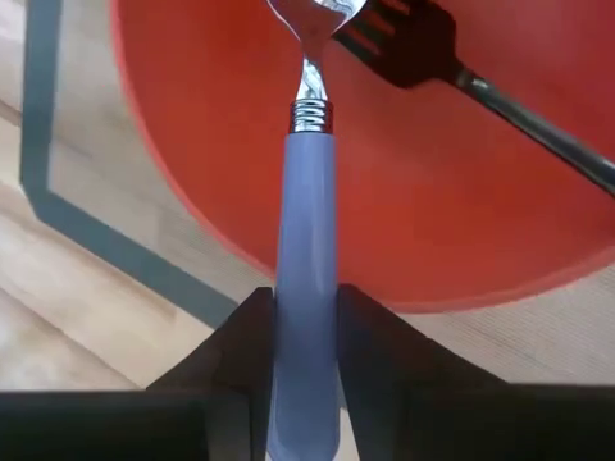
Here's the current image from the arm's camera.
Query: i need the depth for the fork located at (500,95)
In millimetres, please.
Result: 107
Query: Could you tell me how far apart point (113,72) and point (89,68) really are? In millimetres, please.
Result: 16
Query: how far point (273,112) from point (231,147)
In millimetres, please.
Result: 25
Query: Give me the range from the camera to the spoon located at (306,192). In millimetres, please.
Result: 101
